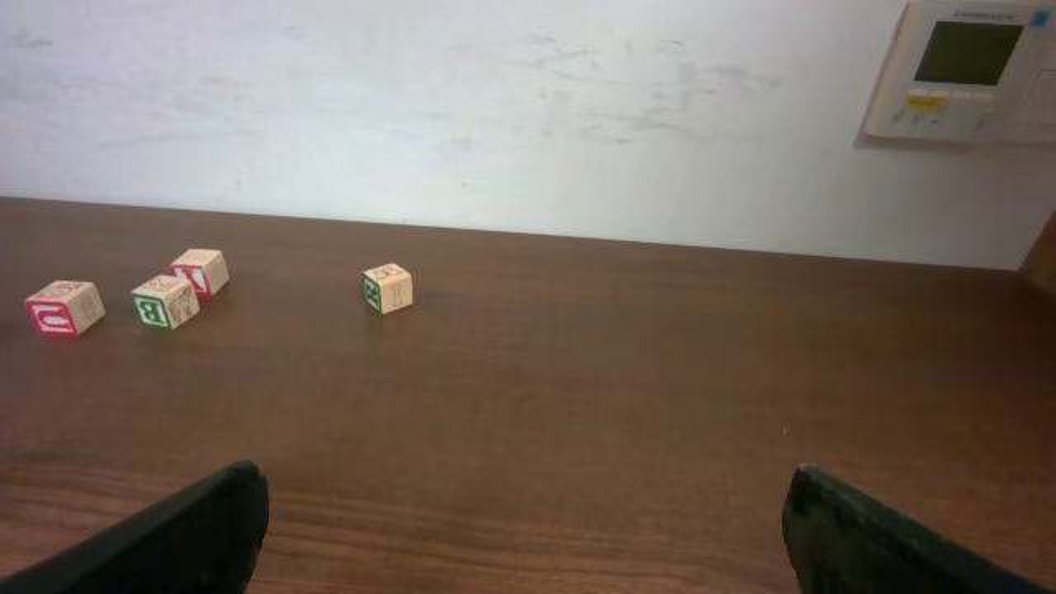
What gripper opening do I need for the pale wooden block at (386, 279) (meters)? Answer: 0.039 meters
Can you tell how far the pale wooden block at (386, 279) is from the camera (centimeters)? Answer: 45.3 centimeters
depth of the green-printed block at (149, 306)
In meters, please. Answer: 0.412 meters
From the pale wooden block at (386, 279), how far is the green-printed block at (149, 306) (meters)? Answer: 0.181 meters
